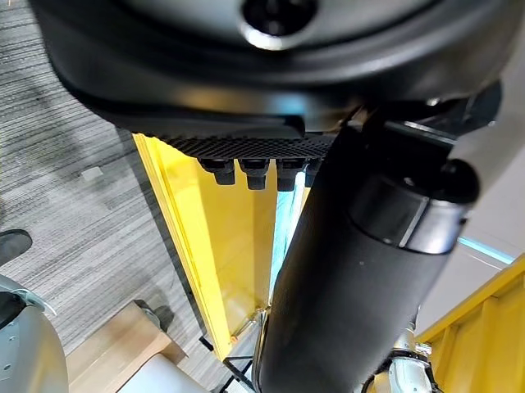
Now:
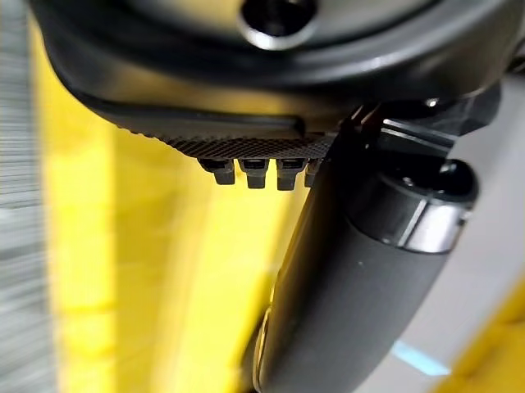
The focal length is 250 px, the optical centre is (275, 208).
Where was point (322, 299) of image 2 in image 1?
on the gripper
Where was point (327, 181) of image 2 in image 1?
on the gripper
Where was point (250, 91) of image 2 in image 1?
on the gripper
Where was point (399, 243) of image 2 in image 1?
on the gripper
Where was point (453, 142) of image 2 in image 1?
on the gripper
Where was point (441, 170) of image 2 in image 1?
on the gripper
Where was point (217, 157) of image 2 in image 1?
on the gripper
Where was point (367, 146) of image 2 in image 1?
on the gripper
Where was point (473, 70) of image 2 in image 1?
on the gripper
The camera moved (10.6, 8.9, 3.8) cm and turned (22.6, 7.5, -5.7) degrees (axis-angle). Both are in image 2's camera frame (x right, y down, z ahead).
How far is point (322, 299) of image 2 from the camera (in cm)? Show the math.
Match in image 1: it moves with the camera, so can't triangulate
Depth by eye ≈ 6.3 cm
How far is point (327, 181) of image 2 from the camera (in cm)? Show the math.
Match in image 1: it moves with the camera, so can't triangulate
Depth by eye ≈ 5.7 cm
